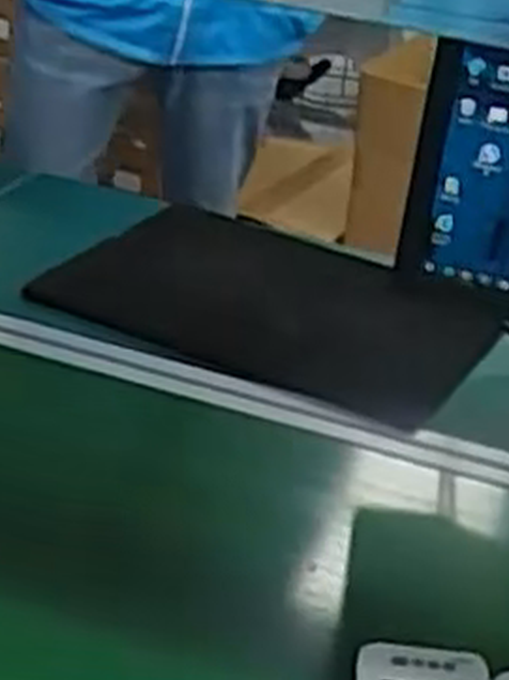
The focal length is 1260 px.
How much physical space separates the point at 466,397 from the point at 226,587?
0.27 m

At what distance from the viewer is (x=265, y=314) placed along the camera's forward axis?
3.514 ft

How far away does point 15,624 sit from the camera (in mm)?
729

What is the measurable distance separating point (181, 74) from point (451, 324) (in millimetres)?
919

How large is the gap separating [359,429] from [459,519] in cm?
9.8

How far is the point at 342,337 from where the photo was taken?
1066 millimetres

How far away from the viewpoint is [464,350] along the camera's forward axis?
3.419 ft

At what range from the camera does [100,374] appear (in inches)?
38.53

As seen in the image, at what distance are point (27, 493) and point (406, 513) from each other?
0.29 m

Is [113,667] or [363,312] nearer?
[113,667]

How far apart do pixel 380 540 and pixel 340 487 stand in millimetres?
47

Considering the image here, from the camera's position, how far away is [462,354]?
3.417 feet

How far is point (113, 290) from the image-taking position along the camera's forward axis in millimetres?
1069

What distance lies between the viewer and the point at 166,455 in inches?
37.33

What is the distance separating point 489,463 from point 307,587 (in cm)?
16.2

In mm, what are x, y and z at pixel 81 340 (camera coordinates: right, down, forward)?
(-137, 1, 1003)

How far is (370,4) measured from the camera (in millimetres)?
494

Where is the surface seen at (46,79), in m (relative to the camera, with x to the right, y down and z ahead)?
(-0.294, -0.367, 1.781)

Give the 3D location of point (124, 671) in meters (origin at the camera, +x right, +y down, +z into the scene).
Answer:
(-0.073, 0.187, 0.718)
